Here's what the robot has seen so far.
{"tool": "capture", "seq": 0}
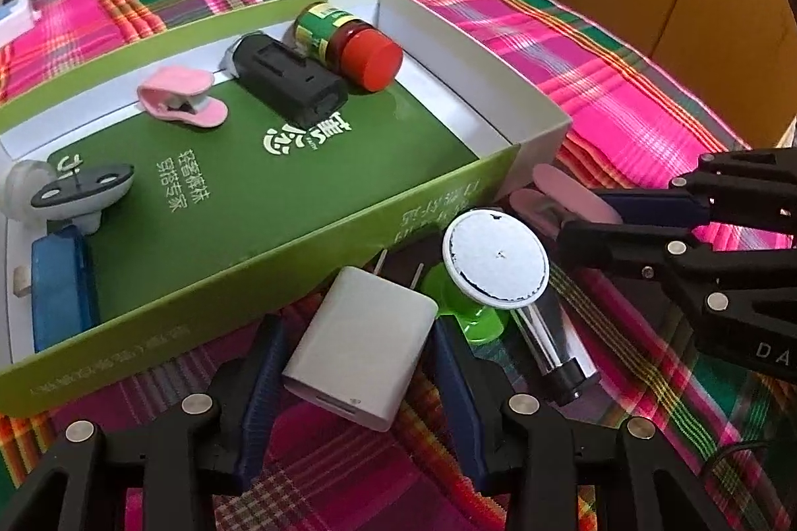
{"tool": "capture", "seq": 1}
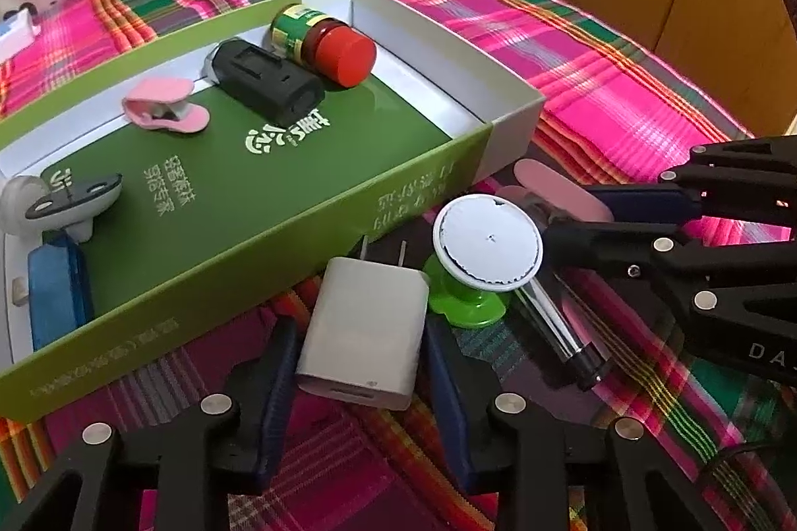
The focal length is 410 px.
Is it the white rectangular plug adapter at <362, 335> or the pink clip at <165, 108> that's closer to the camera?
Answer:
The white rectangular plug adapter sits closer.
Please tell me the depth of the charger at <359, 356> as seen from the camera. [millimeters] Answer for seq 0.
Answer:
Depth: 104 mm.
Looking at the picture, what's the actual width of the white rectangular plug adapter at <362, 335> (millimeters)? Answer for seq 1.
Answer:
Best guess: 31 mm.
